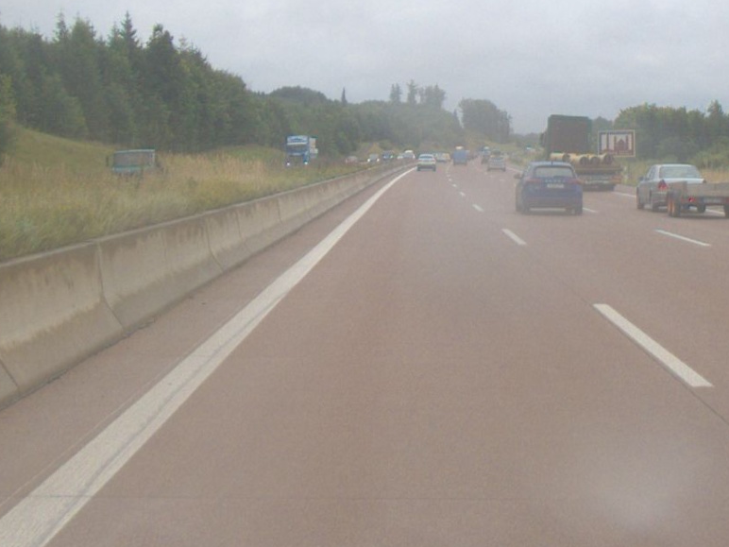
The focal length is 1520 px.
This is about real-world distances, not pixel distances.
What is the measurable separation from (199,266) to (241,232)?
481 cm

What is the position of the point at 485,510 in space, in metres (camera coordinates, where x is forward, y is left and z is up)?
(6.85, -0.54, -1.00)

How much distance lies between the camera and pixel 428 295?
58.0 feet

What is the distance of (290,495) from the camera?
717cm

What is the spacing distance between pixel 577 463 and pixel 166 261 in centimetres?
935

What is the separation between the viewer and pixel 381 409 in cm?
962

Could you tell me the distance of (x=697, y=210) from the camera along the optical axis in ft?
133

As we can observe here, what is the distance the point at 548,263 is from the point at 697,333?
956cm

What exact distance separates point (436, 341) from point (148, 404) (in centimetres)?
399

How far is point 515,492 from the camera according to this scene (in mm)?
7258

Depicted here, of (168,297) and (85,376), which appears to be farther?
(168,297)

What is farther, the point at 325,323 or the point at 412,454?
the point at 325,323

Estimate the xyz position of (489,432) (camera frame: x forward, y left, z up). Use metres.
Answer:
(8.76, -0.72, -0.86)

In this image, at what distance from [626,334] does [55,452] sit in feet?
22.4

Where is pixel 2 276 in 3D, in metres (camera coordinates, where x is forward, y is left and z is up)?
(10.30, 2.40, -0.01)

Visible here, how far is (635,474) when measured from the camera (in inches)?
301

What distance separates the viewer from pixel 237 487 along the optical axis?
733 cm

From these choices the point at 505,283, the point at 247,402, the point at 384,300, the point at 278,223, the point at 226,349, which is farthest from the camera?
the point at 278,223

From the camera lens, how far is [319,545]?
6.26m

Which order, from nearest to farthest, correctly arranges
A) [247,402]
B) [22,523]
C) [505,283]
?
[22,523]
[247,402]
[505,283]

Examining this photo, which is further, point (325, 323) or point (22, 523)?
point (325, 323)

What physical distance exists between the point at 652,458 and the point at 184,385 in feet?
12.5

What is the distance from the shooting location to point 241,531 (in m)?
6.45
